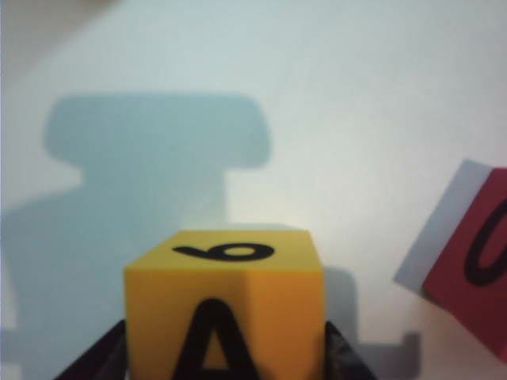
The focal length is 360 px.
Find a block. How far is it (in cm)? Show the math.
Location: (224, 305)
Opposite edges: (126, 305), (324, 305)
Size in pixels = 324 - 126 = 198 px
Real size: about 4.8 cm
Distance from the camera = focal length * real size / size in pixels = 360 * 4.8 / 198 = 8.7 cm
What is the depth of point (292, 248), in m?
0.109
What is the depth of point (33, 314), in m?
0.148
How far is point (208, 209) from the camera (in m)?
0.139
